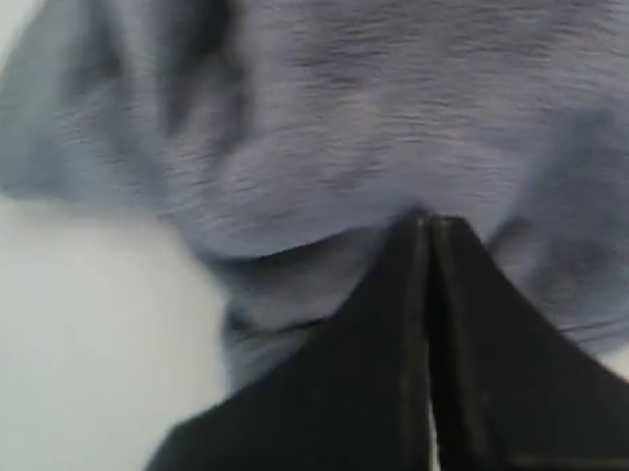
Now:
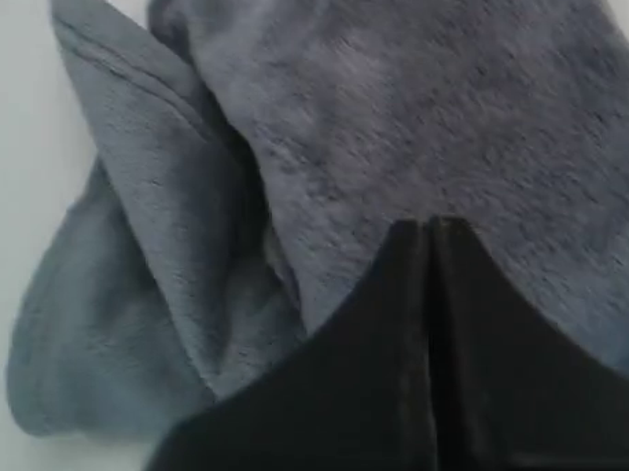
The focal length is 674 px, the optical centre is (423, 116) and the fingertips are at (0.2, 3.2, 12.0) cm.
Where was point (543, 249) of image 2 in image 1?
[480, 48]
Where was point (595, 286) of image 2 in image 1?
[520, 89]
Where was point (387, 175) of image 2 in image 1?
out of view
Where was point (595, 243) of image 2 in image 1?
[530, 48]
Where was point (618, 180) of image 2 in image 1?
out of view
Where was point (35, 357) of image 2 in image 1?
[8, 122]
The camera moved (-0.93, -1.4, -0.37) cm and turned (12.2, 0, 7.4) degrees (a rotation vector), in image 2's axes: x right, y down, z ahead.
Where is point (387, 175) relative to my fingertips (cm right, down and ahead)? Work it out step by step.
Same point in image 1: out of view, so can't triangulate
Estimated depth ≈ 17.3 cm
Right of the camera = (x - centre x) * depth / focal length = (387 - 423) * 17.3 / 674 = -0.9 cm
Down from the camera = (y - centre y) * depth / focal length = (175 - 116) * 17.3 / 674 = 1.5 cm
Offset = (right, down, depth) - fingertips = (-0.9, 1.5, 17.3) - (0.2, 3.2, 12.0) = (-1.1, -1.7, 5.3) cm
Between the fingers? no
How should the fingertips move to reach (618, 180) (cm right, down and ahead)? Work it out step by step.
Same point in image 1: out of view, so can't triangulate
Estimated depth ≈ 15.6 cm
Right of the camera = (x - centre x) * depth / focal length = (618 - 423) * 15.6 / 674 = 4.5 cm
Down from the camera = (y - centre y) * depth / focal length = (180 - 116) * 15.6 / 674 = 1.5 cm
Offset = (right, down, depth) - fingertips = (4.5, 1.5, 15.6) - (0.2, 3.2, 12.0) = (4.3, -1.7, 3.6) cm
Between the fingers? no
